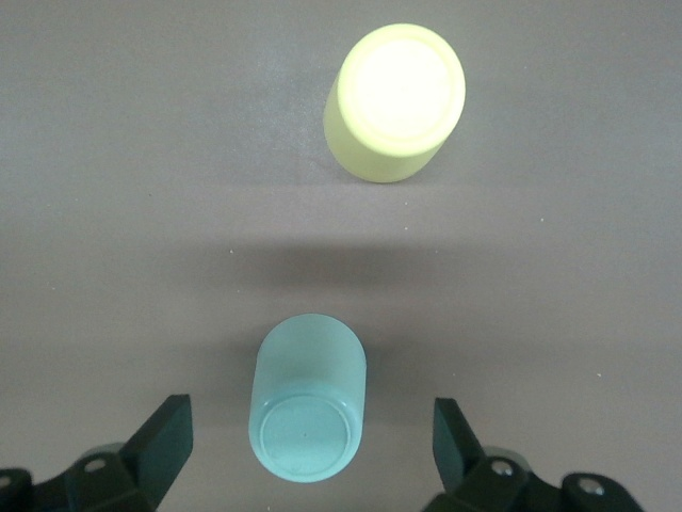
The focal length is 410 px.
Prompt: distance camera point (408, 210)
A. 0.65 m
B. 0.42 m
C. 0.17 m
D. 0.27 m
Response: D.

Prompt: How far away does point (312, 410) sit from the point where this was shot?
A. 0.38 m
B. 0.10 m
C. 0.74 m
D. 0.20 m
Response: D.

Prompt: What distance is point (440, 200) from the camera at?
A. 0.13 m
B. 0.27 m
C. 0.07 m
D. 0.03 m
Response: B.

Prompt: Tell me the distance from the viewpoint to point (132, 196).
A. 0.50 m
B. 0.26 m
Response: B.

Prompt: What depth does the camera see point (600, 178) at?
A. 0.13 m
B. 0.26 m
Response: B.

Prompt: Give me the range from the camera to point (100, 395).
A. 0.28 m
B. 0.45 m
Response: A.

